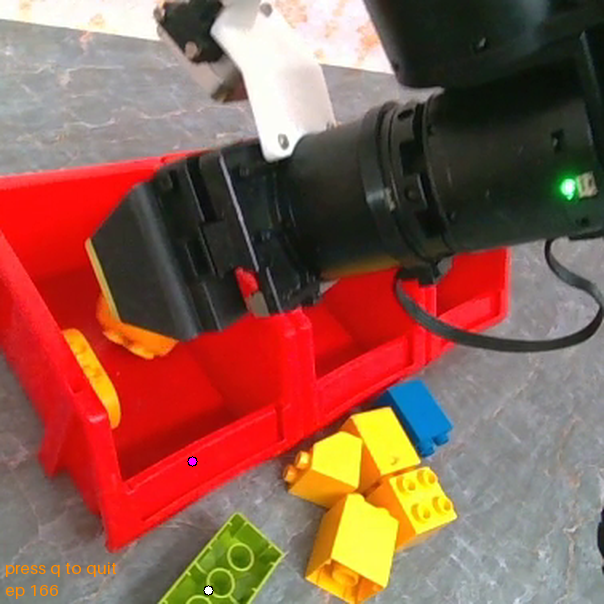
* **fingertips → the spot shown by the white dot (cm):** 21.4
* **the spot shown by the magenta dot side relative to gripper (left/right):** left
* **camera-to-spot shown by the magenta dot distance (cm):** 29.3
